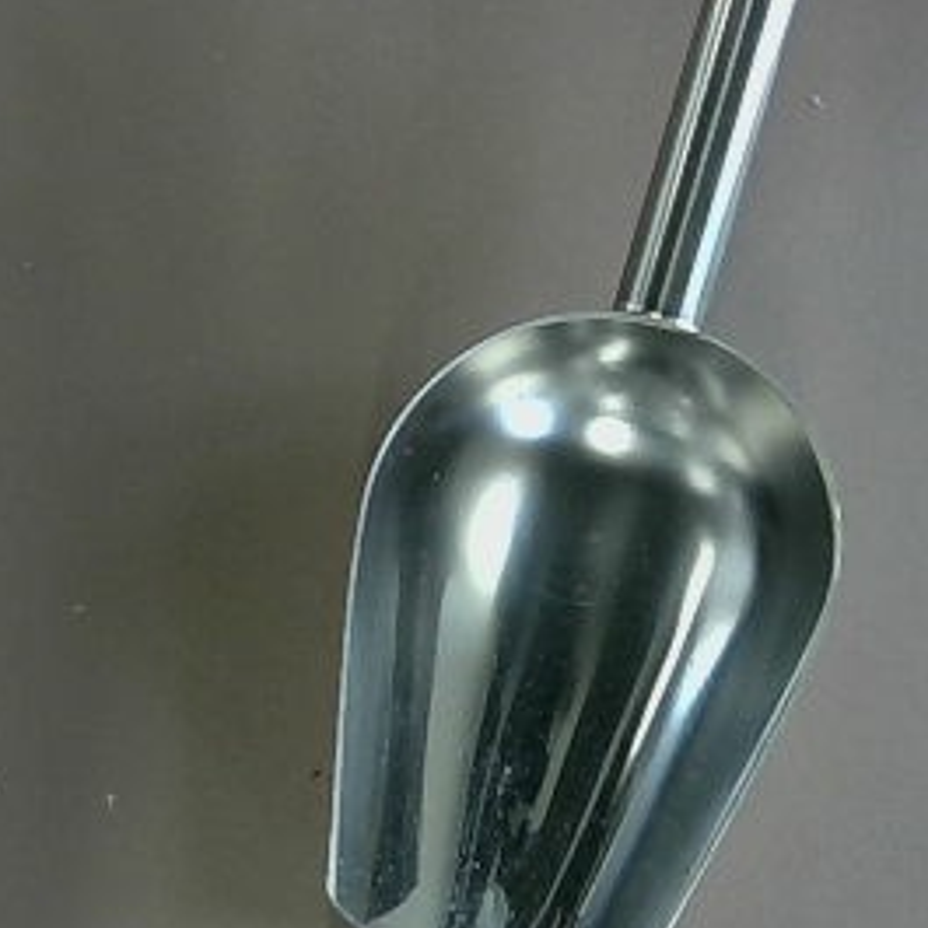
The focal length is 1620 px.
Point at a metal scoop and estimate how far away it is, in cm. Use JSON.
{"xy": [604, 530], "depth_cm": 34.8}
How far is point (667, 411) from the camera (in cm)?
33.4
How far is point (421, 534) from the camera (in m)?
0.334
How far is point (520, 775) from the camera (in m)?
0.350
